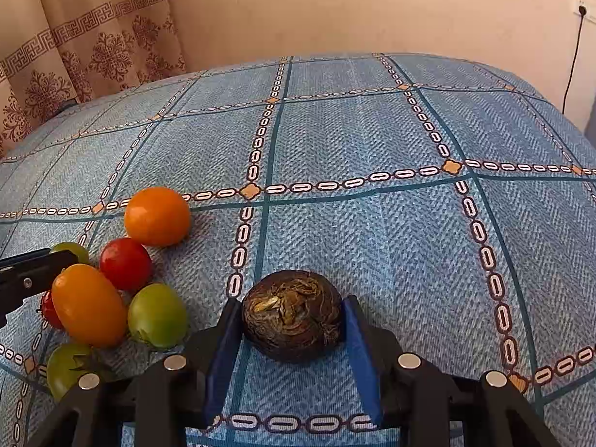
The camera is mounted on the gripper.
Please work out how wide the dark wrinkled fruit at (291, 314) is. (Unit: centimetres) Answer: about 4 cm
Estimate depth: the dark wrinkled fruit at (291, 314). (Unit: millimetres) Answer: about 103 mm
